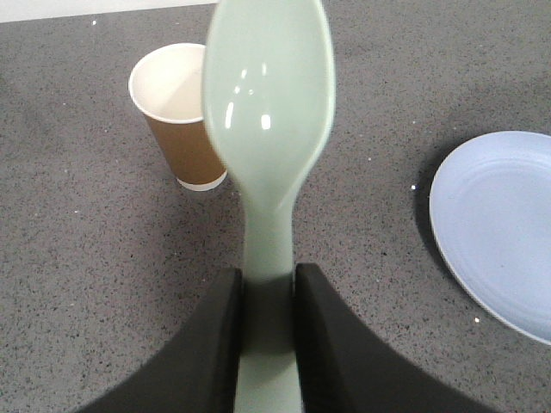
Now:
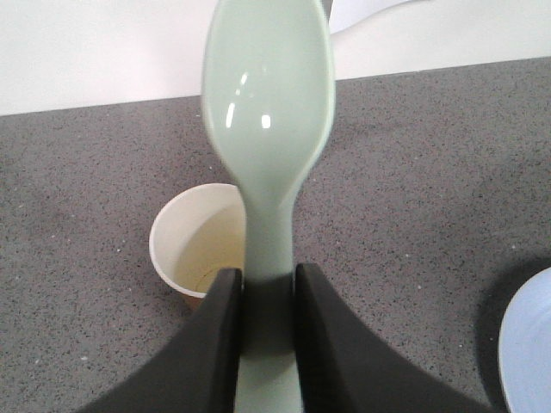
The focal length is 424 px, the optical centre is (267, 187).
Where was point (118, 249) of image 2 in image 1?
[105, 130]
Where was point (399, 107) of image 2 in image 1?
[362, 17]
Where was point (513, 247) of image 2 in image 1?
[454, 128]
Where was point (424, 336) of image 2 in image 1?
[371, 195]
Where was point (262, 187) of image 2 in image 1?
moved
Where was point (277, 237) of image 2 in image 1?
moved
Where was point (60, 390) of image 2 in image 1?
[57, 234]
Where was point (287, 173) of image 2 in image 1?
moved
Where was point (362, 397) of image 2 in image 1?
on the gripper
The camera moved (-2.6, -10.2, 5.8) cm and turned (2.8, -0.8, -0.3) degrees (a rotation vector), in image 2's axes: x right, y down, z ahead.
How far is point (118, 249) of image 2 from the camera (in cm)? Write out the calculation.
Match in image 1: (105, 130)
Lens distortion: small
With the camera's turn undone = (105, 130) rotated by (-2.8, 0.8, 0.3) degrees = (113, 150)
Parallax in y = 150 - 249 = -99 px
Pixels from centre = 150 - 187 = -37 px
Depth = (focal length × move down - pixels from centre × move ahead) / parallax = (424 × (-10.2) - (-37) × 5.8) / (-99) = (-4324.8 - (-214.6)) / (-99) = -4110.2 / (-99) = 41.5 cm
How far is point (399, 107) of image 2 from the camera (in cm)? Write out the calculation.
Match in image 1: (362, 17)
Lens distortion: small
With the camera's turn undone = (362, 17) rotated by (-2.8, 0.8, 0.3) degrees = (367, 41)
Parallax in y = 41 - 107 = -66 px
Pixels from centre = 41 - 187 = -146 px
Depth = (focal length × move down - pixels from centre × move ahead) / parallax = (424 × (-10.2) - (-146) × 5.8) / (-66) = (-4324.8 - (-846.8)) / (-66) = -3478 / (-66) = 52.7 cm
